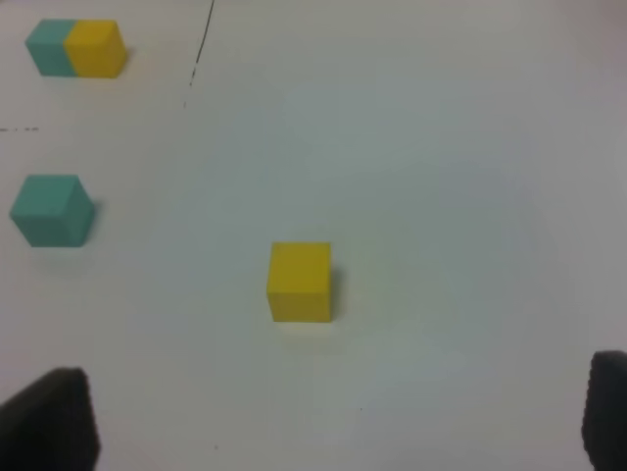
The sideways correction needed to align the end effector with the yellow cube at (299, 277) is 1 cm left.
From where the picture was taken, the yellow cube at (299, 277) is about 39 cm away.
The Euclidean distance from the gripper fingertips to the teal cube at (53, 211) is 37 cm.
